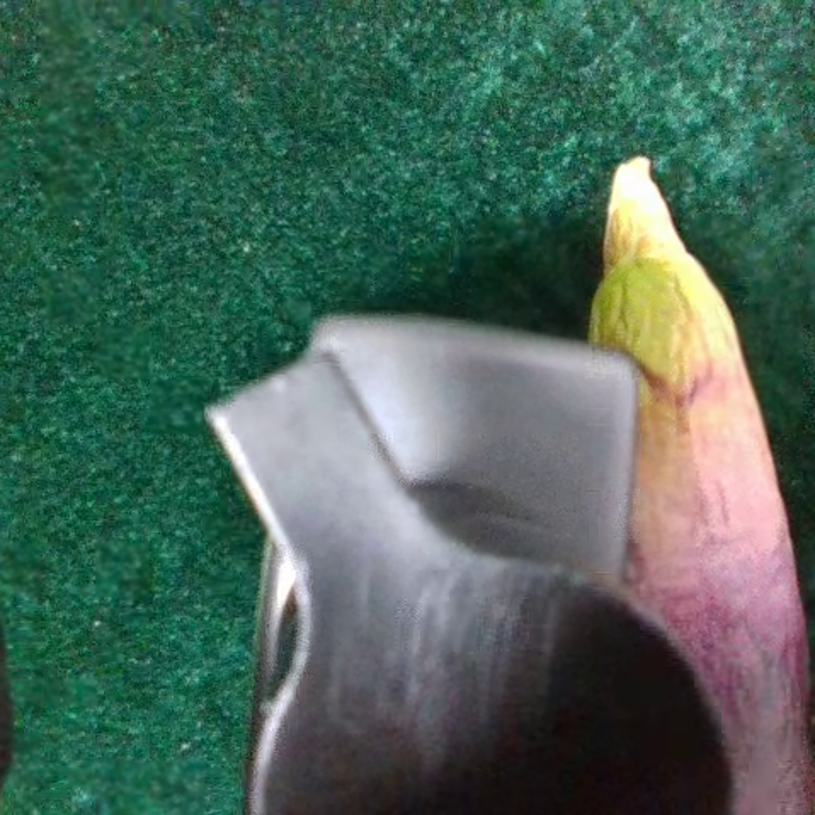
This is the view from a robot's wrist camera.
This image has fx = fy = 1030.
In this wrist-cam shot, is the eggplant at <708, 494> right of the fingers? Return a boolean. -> true
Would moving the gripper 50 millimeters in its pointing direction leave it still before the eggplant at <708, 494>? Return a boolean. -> false
